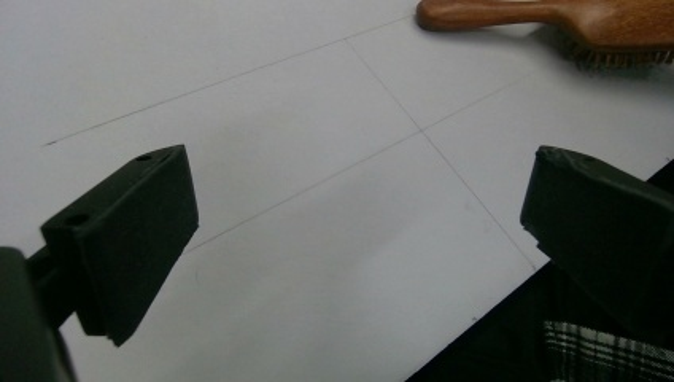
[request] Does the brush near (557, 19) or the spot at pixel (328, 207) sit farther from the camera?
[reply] the brush near (557, 19)
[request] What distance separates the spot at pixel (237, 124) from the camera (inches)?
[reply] 8.3 inches
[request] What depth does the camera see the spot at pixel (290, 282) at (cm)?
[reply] 17.3 centimetres
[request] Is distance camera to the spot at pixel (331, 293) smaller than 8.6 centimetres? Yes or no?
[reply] no
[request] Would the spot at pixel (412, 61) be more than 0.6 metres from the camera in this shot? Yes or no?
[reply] no
